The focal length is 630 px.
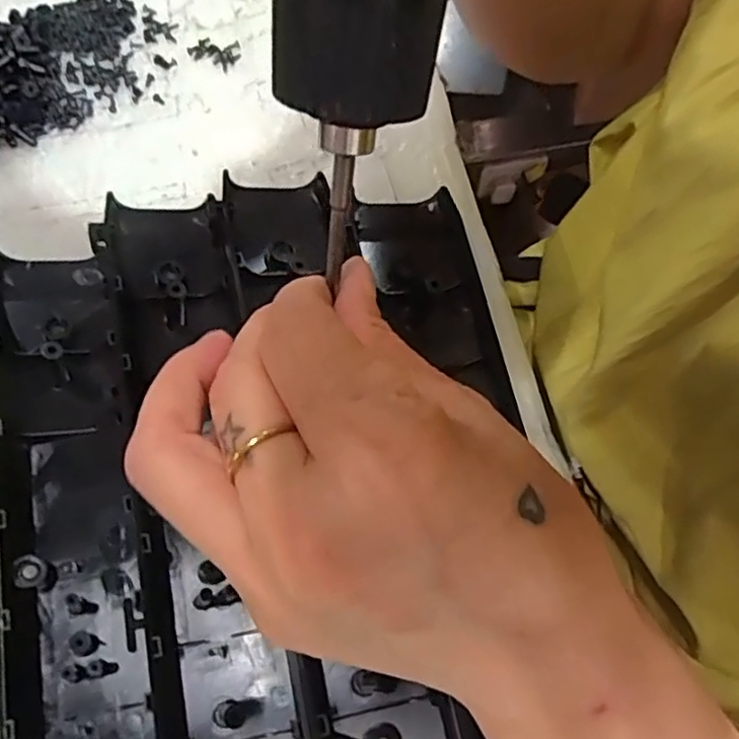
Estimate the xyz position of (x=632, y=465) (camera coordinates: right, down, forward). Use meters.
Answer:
(0.101, 0.039, 0.242)

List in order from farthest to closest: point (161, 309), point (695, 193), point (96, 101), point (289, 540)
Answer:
point (96, 101), point (161, 309), point (695, 193), point (289, 540)

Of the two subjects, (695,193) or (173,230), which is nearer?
(695,193)

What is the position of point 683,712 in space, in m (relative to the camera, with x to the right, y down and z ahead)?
(0.070, 0.077, 0.131)

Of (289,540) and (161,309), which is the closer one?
(289,540)

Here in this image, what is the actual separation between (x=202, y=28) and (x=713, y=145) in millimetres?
285

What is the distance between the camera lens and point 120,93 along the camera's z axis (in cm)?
34.2

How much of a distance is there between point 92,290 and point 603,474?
234 millimetres

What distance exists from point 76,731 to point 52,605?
48mm

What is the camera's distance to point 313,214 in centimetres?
30.8

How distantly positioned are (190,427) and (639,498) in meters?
0.182

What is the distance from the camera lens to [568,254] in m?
0.318

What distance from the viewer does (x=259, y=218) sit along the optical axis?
0.994 feet

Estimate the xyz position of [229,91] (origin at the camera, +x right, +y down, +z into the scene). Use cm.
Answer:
(-7.2, -13.7, 34.5)

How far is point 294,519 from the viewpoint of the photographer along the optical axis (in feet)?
0.366

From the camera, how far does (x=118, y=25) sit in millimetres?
359

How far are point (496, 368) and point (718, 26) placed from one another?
133 millimetres

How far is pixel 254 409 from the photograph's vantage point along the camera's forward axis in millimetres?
129

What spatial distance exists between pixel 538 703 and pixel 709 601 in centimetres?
12.4

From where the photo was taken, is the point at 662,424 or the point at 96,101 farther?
the point at 96,101

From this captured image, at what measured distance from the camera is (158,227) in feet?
0.982

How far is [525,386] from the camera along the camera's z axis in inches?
10.98

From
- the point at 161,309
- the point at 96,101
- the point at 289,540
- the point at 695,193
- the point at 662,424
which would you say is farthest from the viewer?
the point at 96,101
